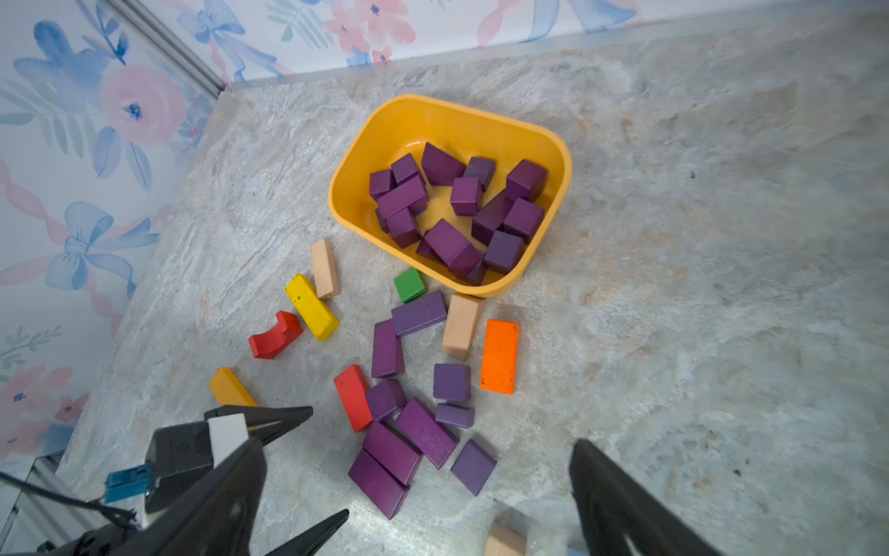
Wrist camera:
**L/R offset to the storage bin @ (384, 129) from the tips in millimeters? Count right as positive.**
-49

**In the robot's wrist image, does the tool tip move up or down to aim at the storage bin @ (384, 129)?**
up

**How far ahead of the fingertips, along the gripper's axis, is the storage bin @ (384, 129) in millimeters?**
323

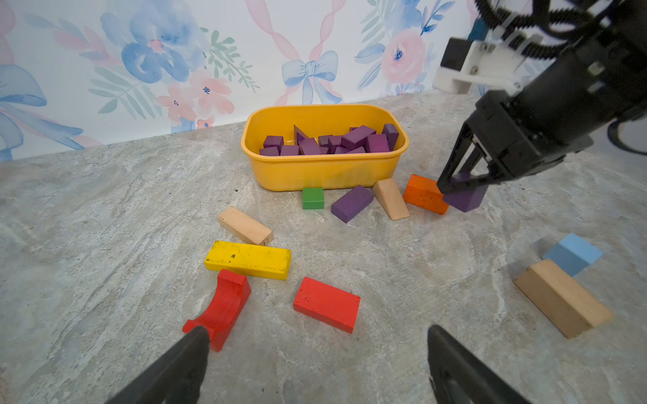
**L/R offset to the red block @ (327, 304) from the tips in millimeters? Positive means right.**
+8

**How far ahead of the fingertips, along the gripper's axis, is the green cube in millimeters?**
226

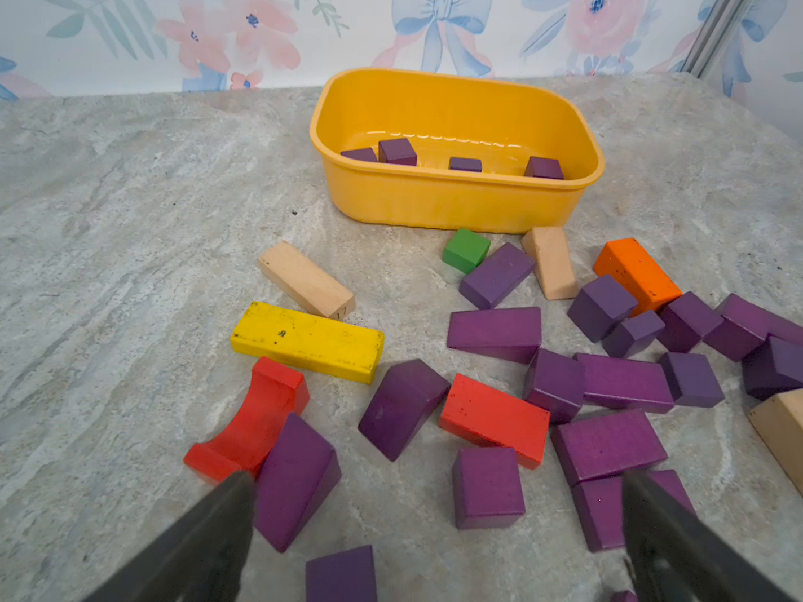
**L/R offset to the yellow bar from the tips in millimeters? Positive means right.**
-82

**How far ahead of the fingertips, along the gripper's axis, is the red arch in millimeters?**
85

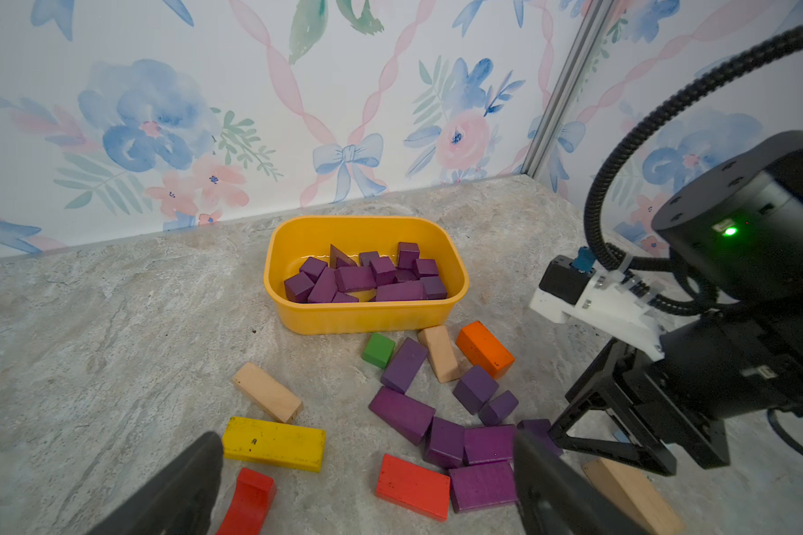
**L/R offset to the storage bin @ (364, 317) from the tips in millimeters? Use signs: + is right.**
-5

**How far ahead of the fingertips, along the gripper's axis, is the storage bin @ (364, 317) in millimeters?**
219

